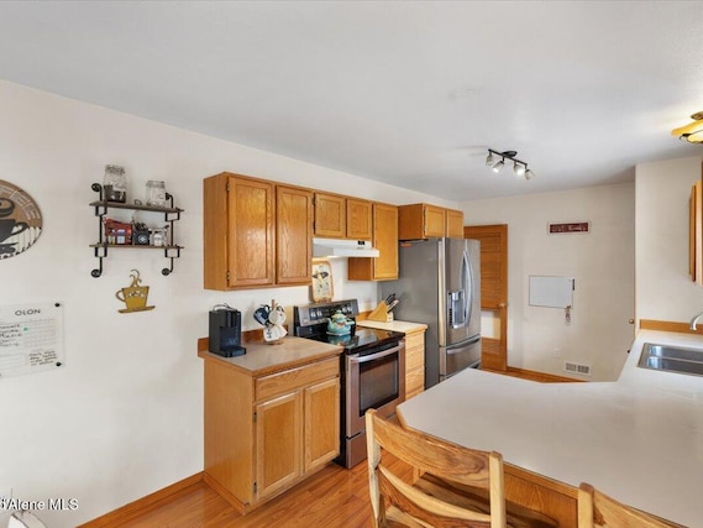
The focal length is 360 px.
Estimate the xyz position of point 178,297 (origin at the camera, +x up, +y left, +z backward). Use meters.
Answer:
(-0.22, 1.16, -2.41)

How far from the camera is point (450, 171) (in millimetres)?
3616

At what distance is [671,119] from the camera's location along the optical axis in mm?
2307

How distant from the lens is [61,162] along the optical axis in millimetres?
1944

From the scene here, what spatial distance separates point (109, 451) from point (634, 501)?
2484 millimetres

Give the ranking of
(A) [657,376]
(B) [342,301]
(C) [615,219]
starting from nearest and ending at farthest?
(A) [657,376], (B) [342,301], (C) [615,219]

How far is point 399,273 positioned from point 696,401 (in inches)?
101

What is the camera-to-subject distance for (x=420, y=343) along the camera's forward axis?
11.8ft

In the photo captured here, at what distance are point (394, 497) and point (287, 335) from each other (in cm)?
203

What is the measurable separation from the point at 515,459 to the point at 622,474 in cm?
28

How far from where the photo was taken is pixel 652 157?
3144mm

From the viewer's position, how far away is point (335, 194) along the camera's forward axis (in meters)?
3.12

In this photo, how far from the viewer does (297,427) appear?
7.84ft

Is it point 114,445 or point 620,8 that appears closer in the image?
point 620,8

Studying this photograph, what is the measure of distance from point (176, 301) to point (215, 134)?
3.88 ft

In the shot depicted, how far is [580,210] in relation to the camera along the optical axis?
4.45 metres

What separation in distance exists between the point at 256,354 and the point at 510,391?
1577 millimetres

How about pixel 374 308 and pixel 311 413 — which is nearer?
pixel 311 413

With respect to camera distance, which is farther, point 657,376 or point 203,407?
point 203,407

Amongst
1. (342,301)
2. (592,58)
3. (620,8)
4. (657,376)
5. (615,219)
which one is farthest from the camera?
(615,219)

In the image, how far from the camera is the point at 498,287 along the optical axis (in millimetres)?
5009

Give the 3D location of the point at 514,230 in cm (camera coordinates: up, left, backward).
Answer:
(45, -220, -494)

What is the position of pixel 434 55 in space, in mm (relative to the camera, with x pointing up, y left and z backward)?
(900, -356, -1575)
